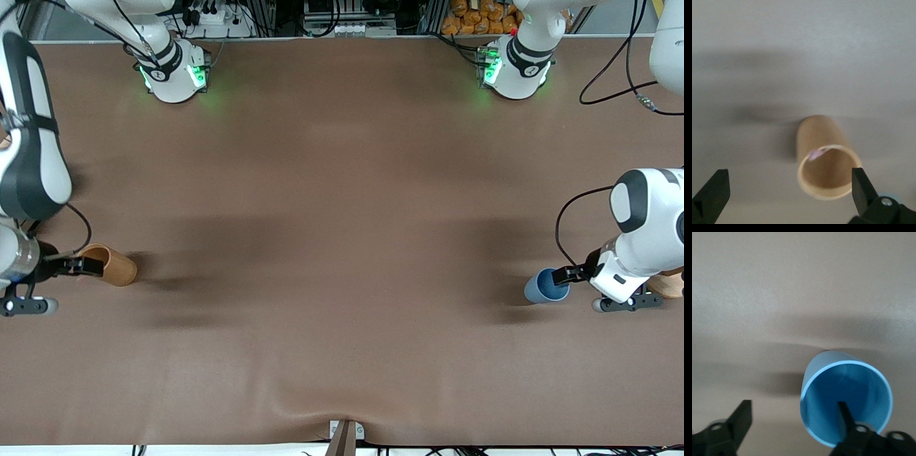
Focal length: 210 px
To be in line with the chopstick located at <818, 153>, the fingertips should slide 28 millimeters to the right.
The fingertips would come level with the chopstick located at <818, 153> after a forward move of 94 millimeters.
